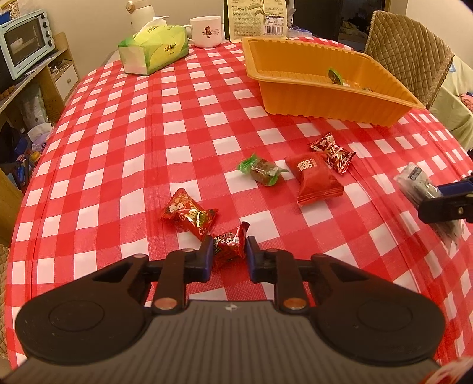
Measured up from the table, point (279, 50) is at 44 millimetres.
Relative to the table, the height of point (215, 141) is 0 millimetres.
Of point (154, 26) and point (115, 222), point (115, 222) is lower.
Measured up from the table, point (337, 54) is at 51 millimetres.
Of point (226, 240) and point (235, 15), point (235, 15) is higher.
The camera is 170 millimetres above the table.
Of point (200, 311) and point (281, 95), point (200, 311) is higher.
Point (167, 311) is 103 millimetres above the table.
